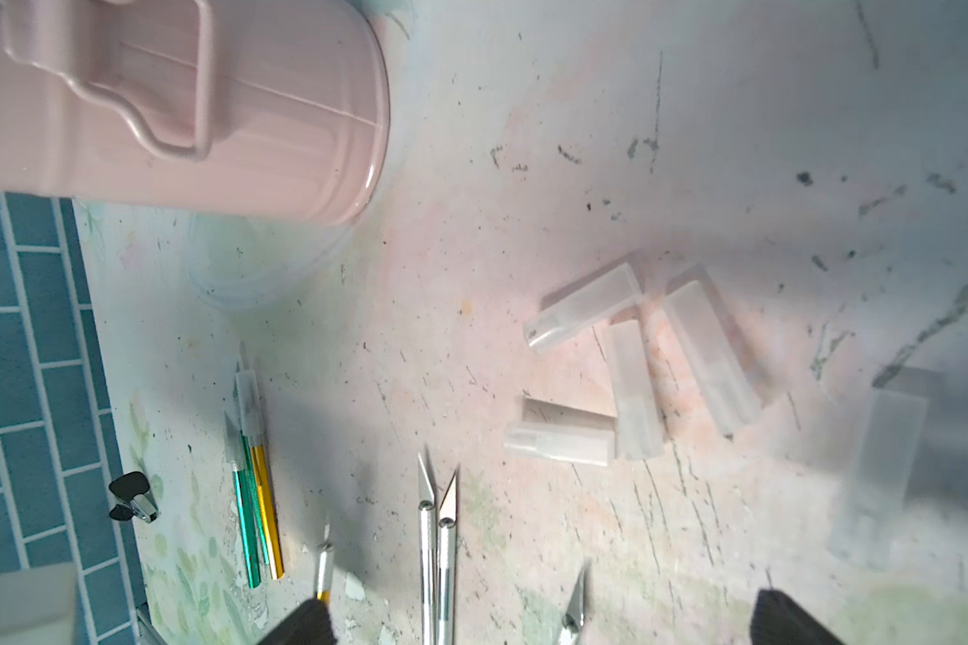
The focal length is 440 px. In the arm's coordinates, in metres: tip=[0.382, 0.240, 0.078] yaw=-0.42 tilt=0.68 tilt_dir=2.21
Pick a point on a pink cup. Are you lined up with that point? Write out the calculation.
Pink cup: pixel (174, 95)
Going straight down, the gripper lands at: (646, 497)
Error right in the picture ≈ -0.116 m
Error up in the picture ≈ 0.117 m
Picture right, in the arm's axes = (cos(yaw), sin(yaw)) = (cos(-0.42), sin(-0.42)) = (0.913, -0.408)
Picture up, in the arm's axes = (-sin(yaw), cos(yaw)) = (0.408, 0.913)
Move = error right × picture right + error up × picture up = -0.116 × (0.913, -0.408) + 0.117 × (0.408, 0.913) = (-0.058, 0.154) m
Target = tip + move = (0.382, 0.240) + (-0.058, 0.154) = (0.324, 0.394) m
Length of the move = √((-0.058)² + 0.154²) = 0.165 m
Lined up (within 0.02 m)? 0.165 ≥ 0.02, so no
